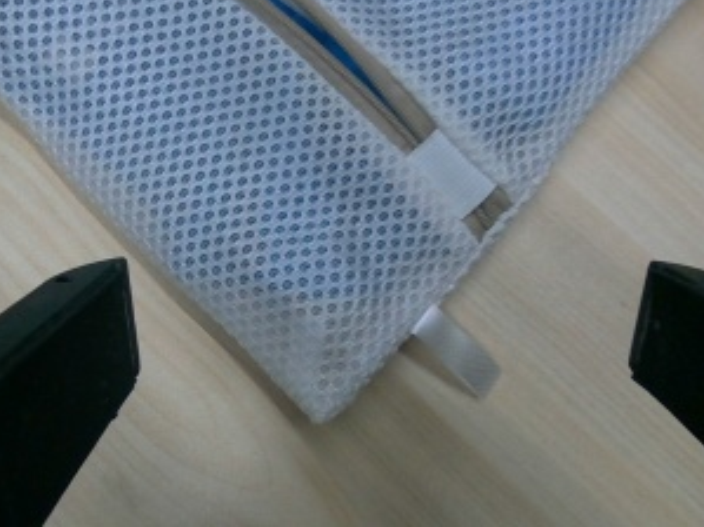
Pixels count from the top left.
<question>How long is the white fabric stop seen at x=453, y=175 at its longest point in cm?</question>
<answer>2.5 centimetres</answer>
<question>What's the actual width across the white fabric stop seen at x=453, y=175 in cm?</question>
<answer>1.4 centimetres</answer>
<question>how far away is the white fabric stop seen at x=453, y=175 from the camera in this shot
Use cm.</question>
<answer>15.7 centimetres</answer>
